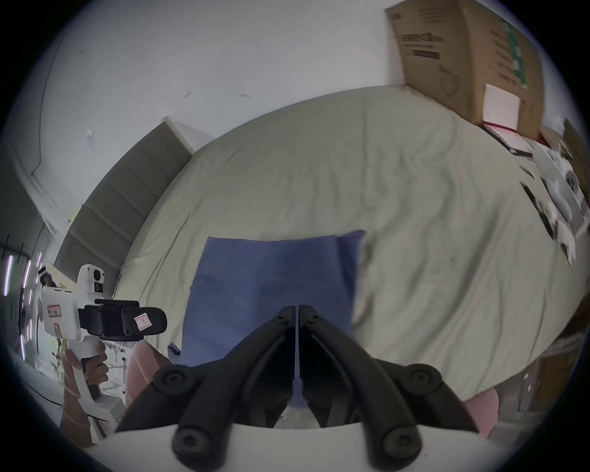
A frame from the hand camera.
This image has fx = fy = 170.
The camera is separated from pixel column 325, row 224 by 264 mm.
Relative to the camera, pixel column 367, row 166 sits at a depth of 303 mm.
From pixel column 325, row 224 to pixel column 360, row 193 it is 83 mm.
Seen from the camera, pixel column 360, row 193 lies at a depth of 273 mm.
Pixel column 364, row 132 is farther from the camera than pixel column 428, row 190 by 153 mm.
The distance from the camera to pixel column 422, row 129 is 315 mm.
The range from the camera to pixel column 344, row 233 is 243 mm.
